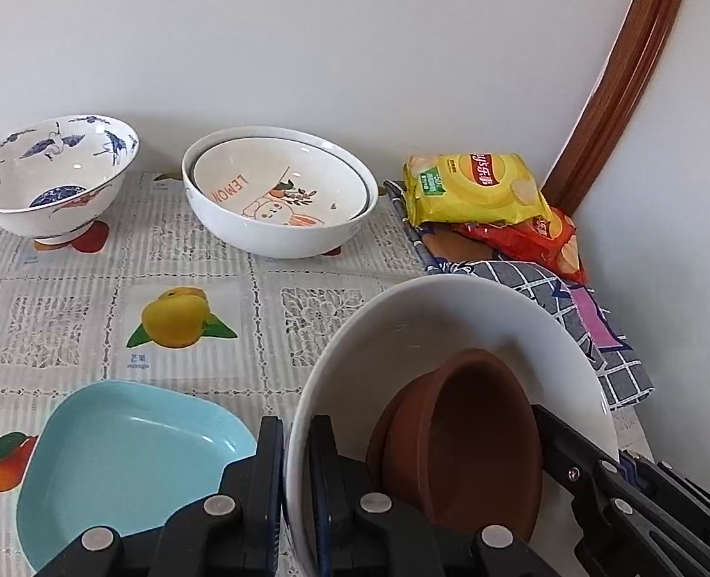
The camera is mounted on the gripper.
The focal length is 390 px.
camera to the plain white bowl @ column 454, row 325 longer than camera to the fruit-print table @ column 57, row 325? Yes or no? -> no
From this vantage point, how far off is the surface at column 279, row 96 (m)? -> approx. 0.430 m
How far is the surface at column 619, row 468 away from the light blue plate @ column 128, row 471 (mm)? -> approx. 261 mm
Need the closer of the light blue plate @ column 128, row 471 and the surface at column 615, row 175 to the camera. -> the light blue plate @ column 128, row 471
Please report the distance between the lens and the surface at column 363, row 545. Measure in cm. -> approx. 6.7 cm
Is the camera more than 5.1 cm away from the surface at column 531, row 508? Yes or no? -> yes
